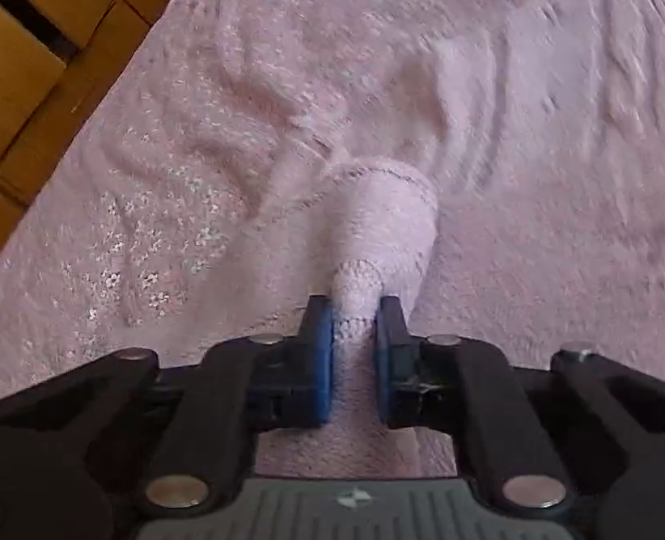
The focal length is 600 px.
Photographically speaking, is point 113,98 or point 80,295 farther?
point 113,98

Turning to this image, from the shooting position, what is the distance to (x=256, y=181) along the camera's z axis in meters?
0.327

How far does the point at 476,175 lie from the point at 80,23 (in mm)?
1985

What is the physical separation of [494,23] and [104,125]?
0.518m

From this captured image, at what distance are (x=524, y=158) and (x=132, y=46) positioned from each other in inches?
83.22

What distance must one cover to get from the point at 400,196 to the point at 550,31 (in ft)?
0.351

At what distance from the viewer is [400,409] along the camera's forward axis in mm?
102

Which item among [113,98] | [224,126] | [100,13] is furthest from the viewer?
[100,13]

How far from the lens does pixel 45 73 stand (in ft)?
5.601

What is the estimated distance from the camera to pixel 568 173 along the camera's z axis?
0.192 metres

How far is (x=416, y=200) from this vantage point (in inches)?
8.12

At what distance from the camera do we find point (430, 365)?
0.339ft

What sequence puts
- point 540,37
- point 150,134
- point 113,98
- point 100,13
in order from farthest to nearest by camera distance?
1. point 100,13
2. point 113,98
3. point 150,134
4. point 540,37

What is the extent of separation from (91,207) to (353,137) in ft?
1.022

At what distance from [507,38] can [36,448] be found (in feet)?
0.815

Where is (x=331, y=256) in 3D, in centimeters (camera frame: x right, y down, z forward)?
(0.0, -0.4, 17.4)

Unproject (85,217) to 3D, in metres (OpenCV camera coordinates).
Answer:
(-0.217, -0.041, 0.498)

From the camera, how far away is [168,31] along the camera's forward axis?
744 millimetres

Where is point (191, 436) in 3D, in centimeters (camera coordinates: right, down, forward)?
(-1.7, 2.1, 7.2)

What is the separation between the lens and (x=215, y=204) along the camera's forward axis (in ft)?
1.154

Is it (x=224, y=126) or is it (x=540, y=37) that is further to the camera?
(x=224, y=126)

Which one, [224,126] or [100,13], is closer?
[224,126]

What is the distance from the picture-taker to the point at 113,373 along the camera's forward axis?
3.50 inches
